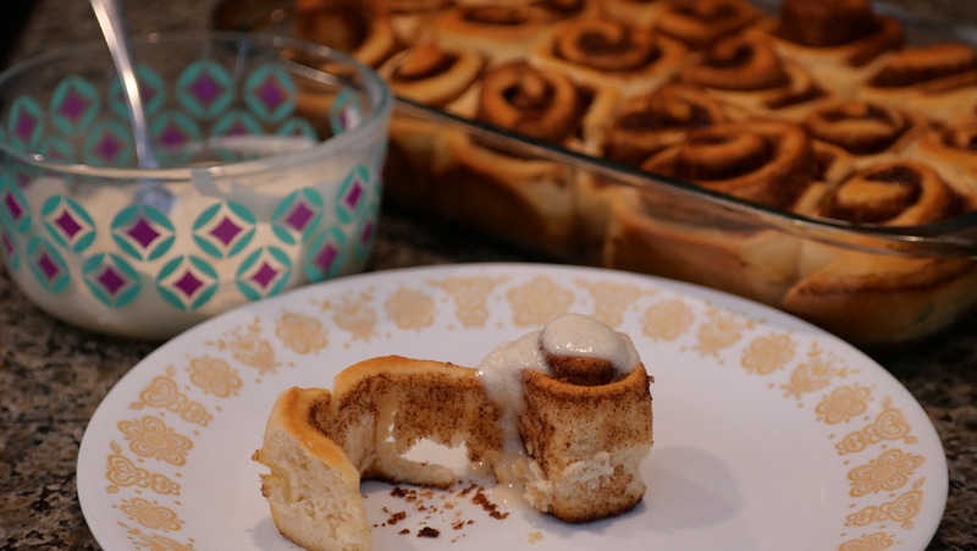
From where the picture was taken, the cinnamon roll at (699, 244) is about 60.6 centimetres away.
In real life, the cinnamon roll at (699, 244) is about 7.0 centimetres long.
